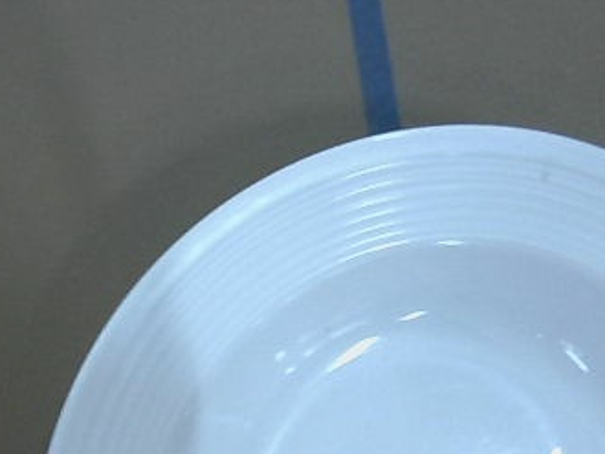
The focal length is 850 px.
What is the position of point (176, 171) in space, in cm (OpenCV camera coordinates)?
(-3.7, -1.7, 25.2)

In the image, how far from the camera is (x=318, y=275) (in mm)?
227

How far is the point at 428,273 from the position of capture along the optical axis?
0.783 ft

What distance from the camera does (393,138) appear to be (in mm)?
228

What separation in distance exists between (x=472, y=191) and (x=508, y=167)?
11 millimetres

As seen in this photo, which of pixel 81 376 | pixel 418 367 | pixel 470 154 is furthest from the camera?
pixel 418 367

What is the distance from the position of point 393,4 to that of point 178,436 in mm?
143

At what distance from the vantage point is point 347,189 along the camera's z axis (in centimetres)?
22.5

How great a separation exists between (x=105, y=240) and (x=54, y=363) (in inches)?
1.55

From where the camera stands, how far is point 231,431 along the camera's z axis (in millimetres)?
230

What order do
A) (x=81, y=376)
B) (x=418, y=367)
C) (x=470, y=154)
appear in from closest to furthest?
(x=81, y=376) → (x=470, y=154) → (x=418, y=367)

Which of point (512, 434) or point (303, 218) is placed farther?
point (512, 434)

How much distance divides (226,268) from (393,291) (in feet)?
0.16

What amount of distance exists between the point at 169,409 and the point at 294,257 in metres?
0.05

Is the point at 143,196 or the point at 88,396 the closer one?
the point at 88,396

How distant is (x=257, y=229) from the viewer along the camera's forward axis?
220 mm

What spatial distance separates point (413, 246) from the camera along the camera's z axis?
23.3 cm

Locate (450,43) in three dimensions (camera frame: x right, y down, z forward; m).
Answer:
(0.044, -0.055, 0.268)

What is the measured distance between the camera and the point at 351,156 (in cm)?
22.5

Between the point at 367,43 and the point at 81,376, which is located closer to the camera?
the point at 81,376

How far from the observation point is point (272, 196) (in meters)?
0.22

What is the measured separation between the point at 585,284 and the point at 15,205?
162mm

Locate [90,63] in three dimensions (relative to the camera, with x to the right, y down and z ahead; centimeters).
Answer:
(-6.2, -4.8, 24.9)
